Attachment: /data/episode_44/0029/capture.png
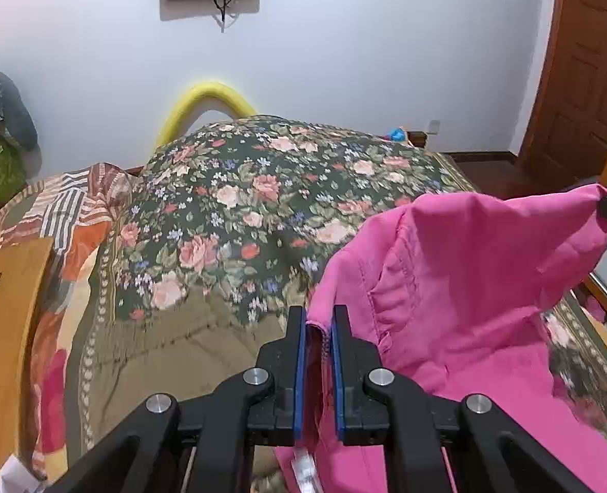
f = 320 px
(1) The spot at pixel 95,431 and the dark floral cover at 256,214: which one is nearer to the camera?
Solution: spot at pixel 95,431
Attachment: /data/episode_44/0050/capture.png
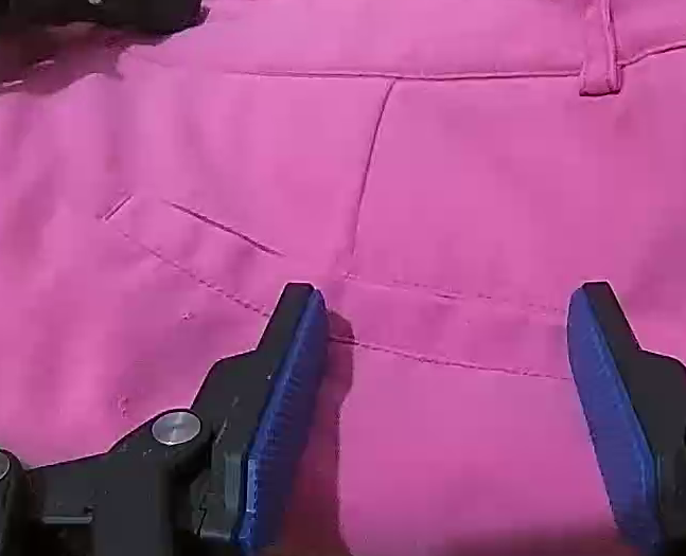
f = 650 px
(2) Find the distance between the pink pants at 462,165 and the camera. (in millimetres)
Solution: 138
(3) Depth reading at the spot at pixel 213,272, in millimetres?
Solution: 148
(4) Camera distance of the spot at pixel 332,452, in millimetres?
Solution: 116
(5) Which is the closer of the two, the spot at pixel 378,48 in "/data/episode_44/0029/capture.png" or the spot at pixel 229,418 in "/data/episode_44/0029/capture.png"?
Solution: spot at pixel 229,418 in "/data/episode_44/0029/capture.png"
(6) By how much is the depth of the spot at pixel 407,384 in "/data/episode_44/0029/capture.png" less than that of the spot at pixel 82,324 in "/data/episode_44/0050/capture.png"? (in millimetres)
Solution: 73
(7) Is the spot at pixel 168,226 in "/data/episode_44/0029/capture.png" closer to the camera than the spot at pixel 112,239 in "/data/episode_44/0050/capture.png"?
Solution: Nope
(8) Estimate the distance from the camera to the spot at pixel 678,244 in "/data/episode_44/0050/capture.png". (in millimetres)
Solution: 115
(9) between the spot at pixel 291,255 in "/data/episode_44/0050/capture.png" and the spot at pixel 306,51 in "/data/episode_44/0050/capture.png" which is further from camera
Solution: spot at pixel 306,51 in "/data/episode_44/0050/capture.png"
